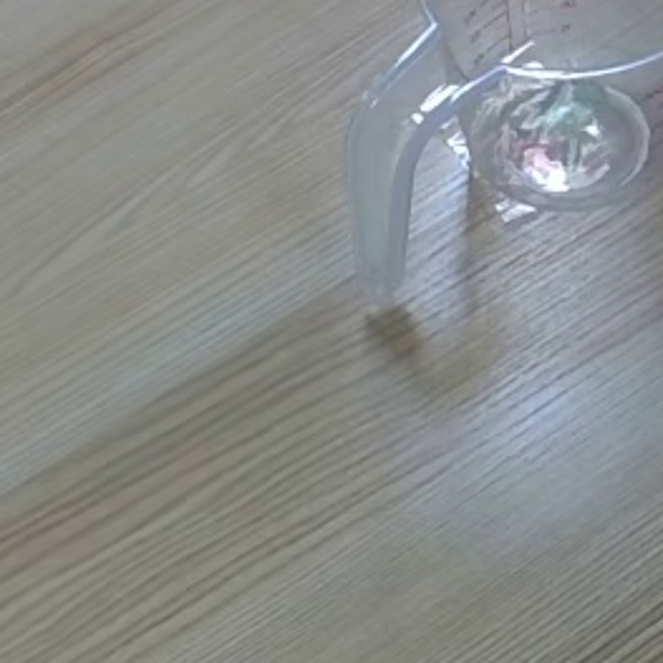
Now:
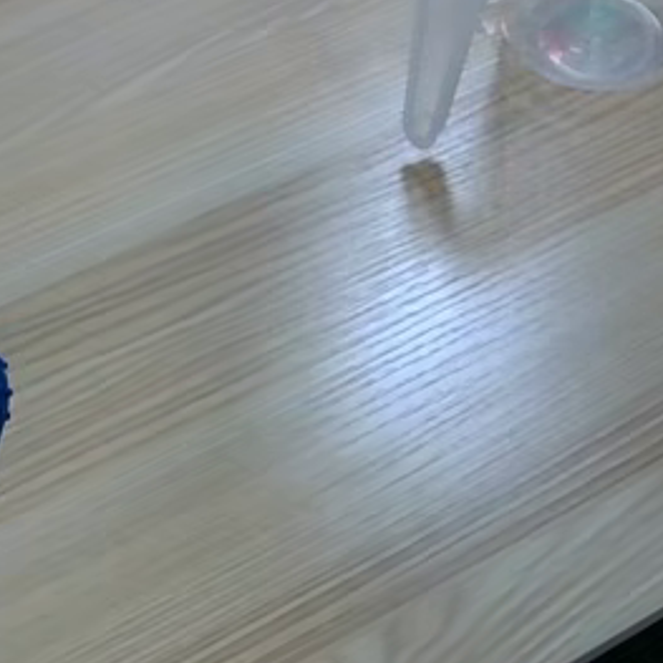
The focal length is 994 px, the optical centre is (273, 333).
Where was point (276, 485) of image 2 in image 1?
out of view
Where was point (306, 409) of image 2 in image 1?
[268, 633]
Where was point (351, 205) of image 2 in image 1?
[311, 376]
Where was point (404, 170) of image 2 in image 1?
[367, 326]
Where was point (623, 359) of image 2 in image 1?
[613, 553]
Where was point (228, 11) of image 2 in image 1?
[176, 143]
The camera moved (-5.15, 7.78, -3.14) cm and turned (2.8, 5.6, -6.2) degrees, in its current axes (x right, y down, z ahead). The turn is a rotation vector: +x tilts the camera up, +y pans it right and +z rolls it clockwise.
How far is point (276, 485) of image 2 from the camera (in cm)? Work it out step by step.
Same point in image 1: out of view, so can't triangulate
Depth: about 30.9 cm
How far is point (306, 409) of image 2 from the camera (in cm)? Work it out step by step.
Same point in image 1: (268, 633)
Lens distortion: small
Corrected for the turn = (268, 633) rotated by (-2.8, -5.6, 6.2) degrees = (134, 681)
Shift in y = 681 - 409 = 272 px
Pixels from centre = 681 - 333 = 348 px
Depth = (focal length * move down - pixels from centre * move ahead) / shift = (994 * 7.78 - 348 * (-3.14)) / 272 = (7733.32 - (-1092.72)) / 272 = 8826.04 / 272 = 32.4 cm
